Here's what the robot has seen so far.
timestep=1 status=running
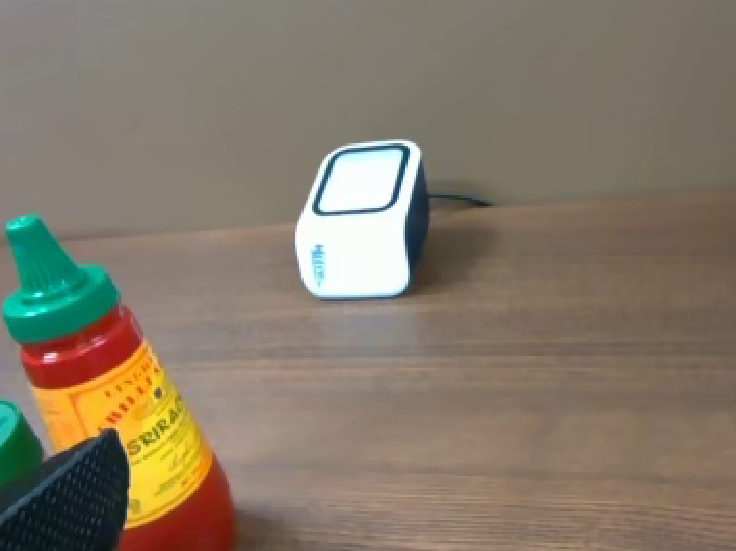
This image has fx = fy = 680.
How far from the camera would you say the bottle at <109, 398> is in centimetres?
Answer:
26.6 centimetres.
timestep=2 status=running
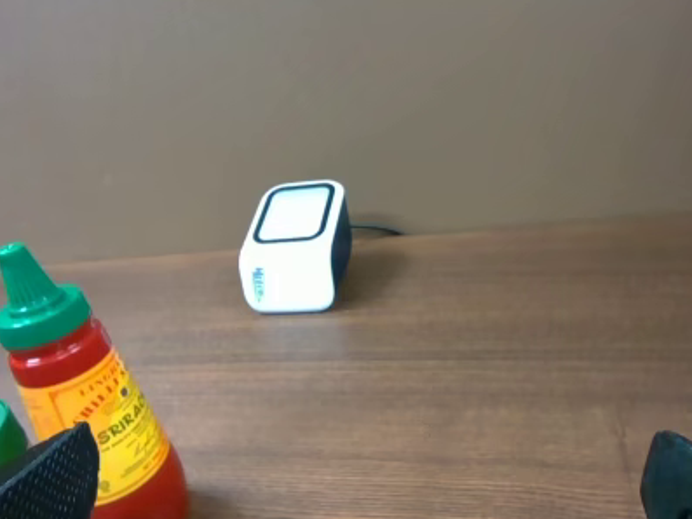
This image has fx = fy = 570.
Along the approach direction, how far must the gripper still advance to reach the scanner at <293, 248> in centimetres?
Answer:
39.2 centimetres.
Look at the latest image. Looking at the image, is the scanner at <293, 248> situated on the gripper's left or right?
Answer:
Left.
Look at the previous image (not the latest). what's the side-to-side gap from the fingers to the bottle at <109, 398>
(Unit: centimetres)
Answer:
Left 13.7 centimetres.
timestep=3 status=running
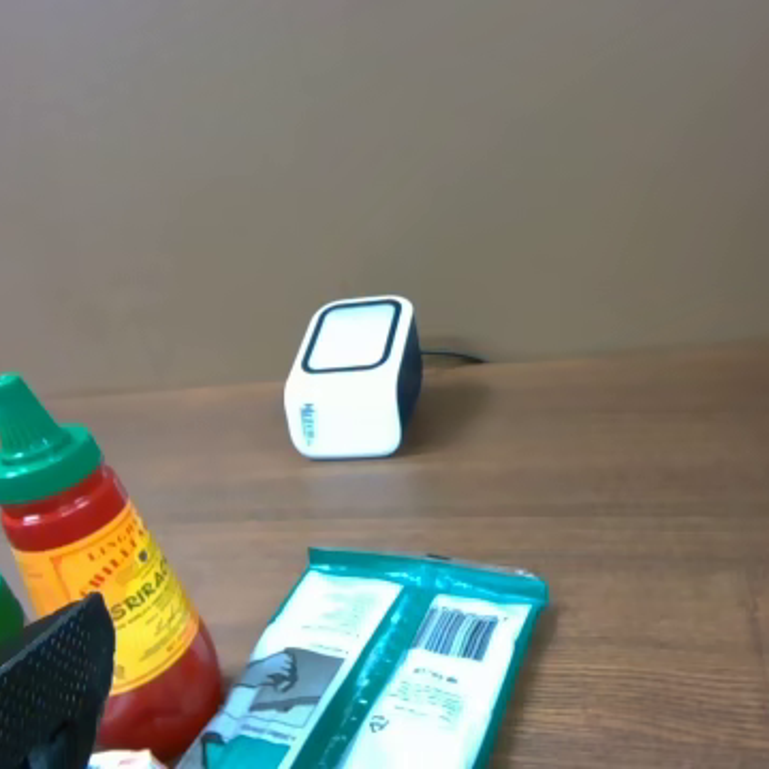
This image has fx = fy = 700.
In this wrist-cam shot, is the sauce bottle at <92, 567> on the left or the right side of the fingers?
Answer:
Left.
